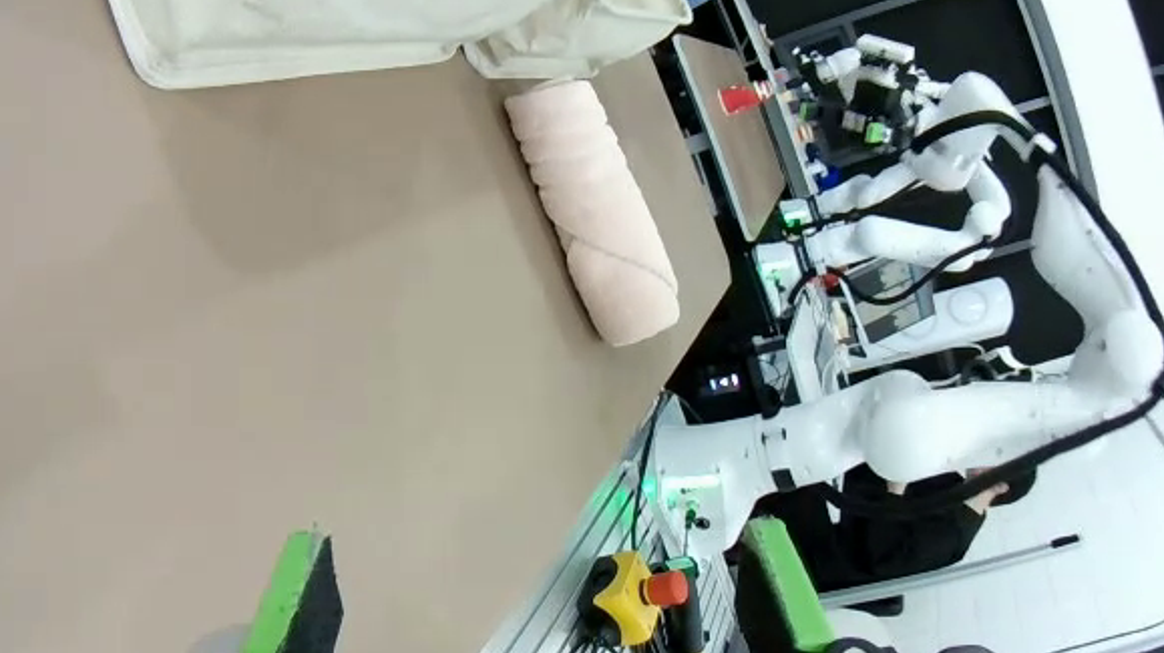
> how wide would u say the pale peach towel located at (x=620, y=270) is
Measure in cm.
7.1 cm
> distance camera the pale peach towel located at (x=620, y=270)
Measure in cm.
55.2 cm
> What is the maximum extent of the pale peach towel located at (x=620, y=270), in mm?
209 mm
